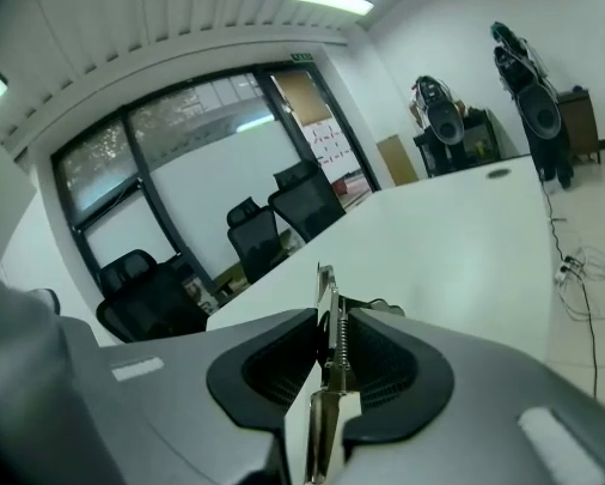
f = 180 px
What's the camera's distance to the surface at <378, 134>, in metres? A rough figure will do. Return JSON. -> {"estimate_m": 2.06}
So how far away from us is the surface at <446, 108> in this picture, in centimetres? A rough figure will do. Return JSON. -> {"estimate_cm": 104}
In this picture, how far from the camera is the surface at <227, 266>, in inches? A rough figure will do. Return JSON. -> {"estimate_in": 70}
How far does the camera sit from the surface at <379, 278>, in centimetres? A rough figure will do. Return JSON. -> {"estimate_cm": 27}
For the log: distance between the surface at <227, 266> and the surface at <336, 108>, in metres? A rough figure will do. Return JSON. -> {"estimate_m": 2.45}
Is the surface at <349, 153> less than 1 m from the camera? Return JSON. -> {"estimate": false}
